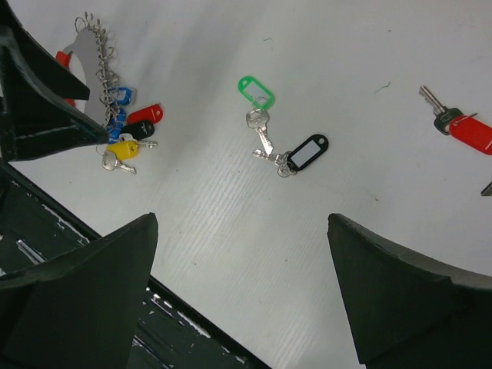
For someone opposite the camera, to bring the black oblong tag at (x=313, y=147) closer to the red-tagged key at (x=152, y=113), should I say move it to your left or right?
right
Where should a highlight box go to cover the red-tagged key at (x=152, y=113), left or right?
left
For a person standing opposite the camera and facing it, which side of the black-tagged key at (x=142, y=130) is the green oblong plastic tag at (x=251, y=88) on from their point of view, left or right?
left
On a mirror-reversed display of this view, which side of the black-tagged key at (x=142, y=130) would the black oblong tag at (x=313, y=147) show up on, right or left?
left
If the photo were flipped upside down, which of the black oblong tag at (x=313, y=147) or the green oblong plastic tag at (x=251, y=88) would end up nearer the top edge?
the black oblong tag
